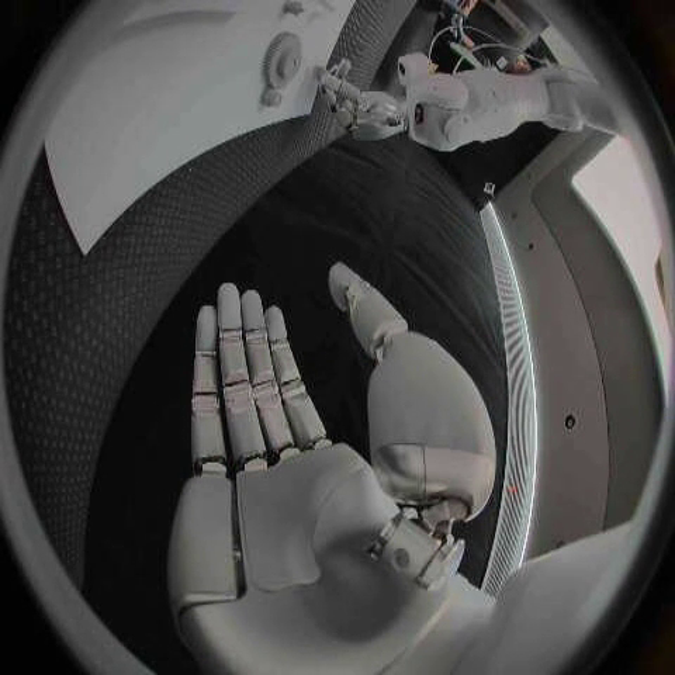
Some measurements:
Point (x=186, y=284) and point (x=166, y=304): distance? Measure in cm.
3.9 centimeters
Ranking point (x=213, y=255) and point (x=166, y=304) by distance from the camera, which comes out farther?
point (x=213, y=255)
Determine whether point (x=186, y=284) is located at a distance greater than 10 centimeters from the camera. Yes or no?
yes
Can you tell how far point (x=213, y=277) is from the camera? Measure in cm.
24.4 centimeters
